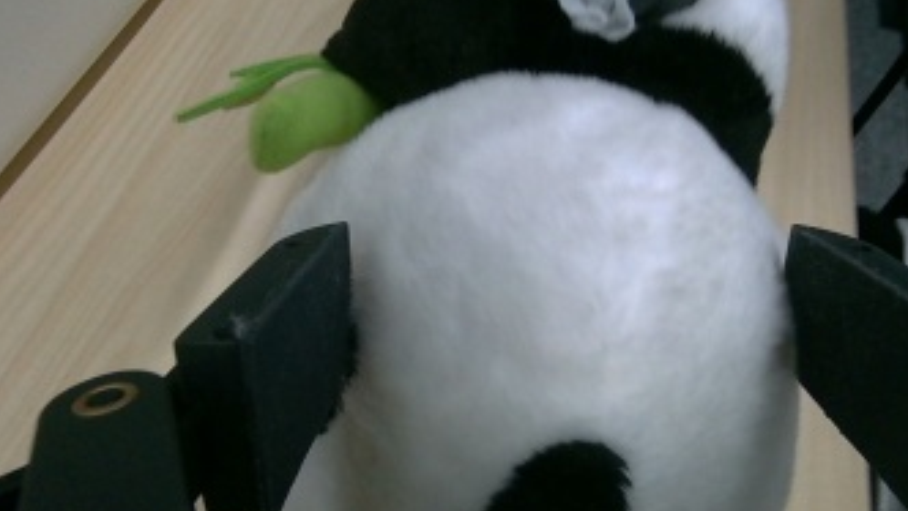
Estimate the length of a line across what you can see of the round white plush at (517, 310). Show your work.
Real size ~ 6.9 cm
Edges: (356, 310), (786, 310)
Size in pixels = 786 - 356 = 430 px
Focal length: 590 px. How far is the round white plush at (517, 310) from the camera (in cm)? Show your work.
Distance = focal length * real size / size in pixels = 590 * 6.9 / 430 = 9.5 cm
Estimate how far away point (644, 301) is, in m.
0.08
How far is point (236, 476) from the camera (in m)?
0.07
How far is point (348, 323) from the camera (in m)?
0.10
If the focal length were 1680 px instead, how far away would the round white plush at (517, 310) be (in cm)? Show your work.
Distance = focal length * real size / size in pixels = 1680 * 6.9 / 430 = 27.0 cm
